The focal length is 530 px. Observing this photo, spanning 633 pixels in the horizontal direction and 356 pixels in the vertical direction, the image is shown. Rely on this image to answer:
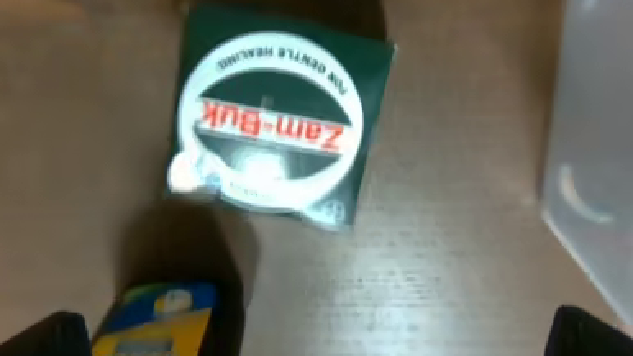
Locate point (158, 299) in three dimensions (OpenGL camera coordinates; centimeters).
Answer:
(-5.6, -4.3, -19.1)

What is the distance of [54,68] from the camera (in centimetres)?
18.0

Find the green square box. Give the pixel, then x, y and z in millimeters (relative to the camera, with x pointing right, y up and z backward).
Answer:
(279, 132), at (-11, 14, -162)

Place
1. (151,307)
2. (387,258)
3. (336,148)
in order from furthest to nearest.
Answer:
(387,258)
(151,307)
(336,148)

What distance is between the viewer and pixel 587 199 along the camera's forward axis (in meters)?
0.201

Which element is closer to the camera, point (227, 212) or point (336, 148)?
point (336, 148)

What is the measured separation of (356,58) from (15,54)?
0.118m

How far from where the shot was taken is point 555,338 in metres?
0.096

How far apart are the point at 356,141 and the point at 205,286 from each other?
0.266ft

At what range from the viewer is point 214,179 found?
0.552 ft

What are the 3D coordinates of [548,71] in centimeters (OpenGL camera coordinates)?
(8.0, 3.7, -18.4)

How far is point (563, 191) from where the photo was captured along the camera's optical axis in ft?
0.655

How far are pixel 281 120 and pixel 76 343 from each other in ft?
0.291

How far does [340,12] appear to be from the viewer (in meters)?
0.175

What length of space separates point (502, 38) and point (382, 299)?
0.109 metres

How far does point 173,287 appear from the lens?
19.7cm

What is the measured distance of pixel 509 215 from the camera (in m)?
0.204

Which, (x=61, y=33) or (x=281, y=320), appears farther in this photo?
(x=281, y=320)
